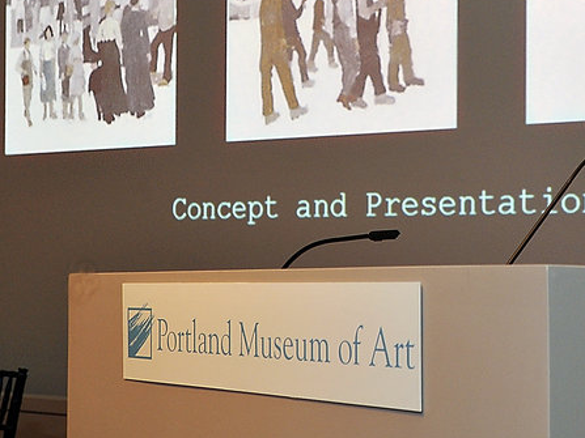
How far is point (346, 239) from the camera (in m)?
2.662
